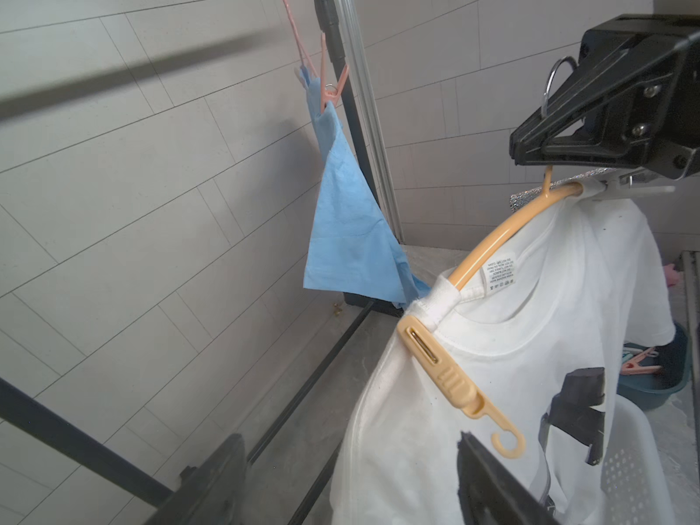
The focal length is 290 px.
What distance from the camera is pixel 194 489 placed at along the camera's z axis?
0.220 feet

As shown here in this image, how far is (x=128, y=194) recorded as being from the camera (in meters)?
0.48

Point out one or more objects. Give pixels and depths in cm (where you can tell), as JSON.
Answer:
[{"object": "yellow clothespin", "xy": [444, 362], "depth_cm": 14.7}, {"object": "peach hanger", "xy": [502, 235]}]

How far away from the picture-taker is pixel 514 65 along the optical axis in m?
0.67

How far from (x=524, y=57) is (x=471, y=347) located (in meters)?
0.72

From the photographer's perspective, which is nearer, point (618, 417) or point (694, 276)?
point (618, 417)

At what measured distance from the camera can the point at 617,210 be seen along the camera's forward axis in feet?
0.87

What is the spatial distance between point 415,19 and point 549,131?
706 millimetres

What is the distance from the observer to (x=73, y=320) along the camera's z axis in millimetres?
452

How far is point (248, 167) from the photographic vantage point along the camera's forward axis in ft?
2.07

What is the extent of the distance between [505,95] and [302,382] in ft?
2.64

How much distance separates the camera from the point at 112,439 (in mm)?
503

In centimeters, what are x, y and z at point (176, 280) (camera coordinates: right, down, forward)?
(-32.4, 3.3, 54.7)

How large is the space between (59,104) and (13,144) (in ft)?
0.25

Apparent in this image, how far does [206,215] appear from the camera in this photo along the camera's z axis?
1.891 feet

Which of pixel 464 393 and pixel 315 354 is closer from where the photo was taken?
pixel 464 393

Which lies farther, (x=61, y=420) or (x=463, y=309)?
(x=61, y=420)

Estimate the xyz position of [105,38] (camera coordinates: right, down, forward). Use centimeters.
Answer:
(-35.9, -30.9, 44.8)
